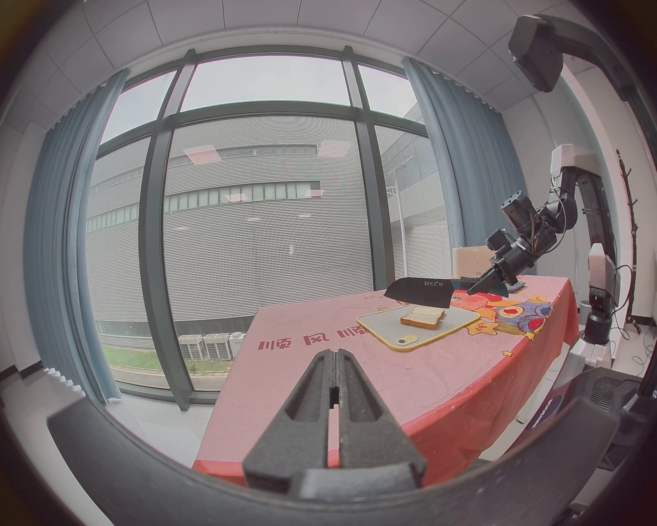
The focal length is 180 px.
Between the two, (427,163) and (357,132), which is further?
(427,163)

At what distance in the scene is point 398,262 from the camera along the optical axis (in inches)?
49.36

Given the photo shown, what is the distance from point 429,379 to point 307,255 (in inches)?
39.63

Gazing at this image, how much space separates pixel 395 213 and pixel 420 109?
3.526ft

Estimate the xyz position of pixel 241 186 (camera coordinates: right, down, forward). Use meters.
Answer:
(-0.559, -0.486, 1.025)

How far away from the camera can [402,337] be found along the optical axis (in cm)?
31.5

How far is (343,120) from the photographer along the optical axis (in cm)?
117.4

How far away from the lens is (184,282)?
0.954 meters

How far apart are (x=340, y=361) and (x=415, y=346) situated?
10.55 inches

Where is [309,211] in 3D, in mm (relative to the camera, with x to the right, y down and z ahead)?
(-124, -330, 1137)

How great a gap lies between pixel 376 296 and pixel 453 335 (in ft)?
1.321

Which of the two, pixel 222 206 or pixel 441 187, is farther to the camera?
pixel 441 187

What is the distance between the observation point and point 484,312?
1.155 ft

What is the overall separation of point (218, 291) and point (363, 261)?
3.222ft

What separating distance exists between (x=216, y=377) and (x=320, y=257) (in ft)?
3.746

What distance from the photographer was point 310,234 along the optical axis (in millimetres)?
1142

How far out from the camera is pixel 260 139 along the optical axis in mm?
1036

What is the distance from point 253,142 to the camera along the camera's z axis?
1027mm

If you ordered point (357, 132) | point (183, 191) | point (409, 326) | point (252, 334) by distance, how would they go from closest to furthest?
point (409, 326) < point (252, 334) < point (183, 191) < point (357, 132)

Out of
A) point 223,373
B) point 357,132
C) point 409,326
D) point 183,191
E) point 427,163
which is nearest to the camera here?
point 409,326

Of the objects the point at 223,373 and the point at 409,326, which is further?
the point at 223,373

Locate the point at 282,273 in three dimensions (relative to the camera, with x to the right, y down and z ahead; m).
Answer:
(-0.292, 0.069, 1.104)

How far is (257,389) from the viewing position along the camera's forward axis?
0.203 metres
